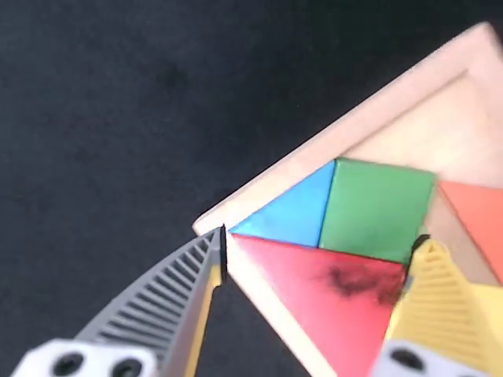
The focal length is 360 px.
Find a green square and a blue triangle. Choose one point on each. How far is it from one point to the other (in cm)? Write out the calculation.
Green square: at (376, 208), depth ≈ 13.0 cm
Blue triangle: at (290, 217), depth ≈ 13.6 cm
Difference in the image plane ≈ 3.1 cm
Depth difference = 13.6 - 13.0 = 0.6 cm
Straight-line distance = √(difference in the image plane² + depth difference²) = √(3.1² + 0.6²) = 3.2 cm
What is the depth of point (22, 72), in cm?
13.5
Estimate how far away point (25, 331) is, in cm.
16.8
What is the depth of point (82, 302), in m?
0.160
